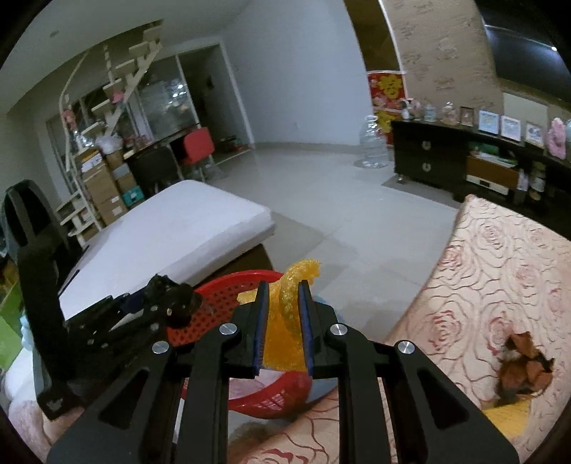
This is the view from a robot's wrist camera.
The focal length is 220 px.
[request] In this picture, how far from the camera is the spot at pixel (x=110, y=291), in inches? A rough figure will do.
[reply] around 16 in
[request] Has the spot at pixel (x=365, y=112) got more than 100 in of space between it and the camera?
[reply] nope
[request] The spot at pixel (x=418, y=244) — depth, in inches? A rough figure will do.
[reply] around 34 in
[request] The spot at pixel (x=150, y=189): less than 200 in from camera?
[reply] yep
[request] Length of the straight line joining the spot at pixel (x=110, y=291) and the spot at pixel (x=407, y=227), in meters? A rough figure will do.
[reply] around 1.19 m
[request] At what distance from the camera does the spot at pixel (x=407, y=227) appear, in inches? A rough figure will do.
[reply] around 38 in
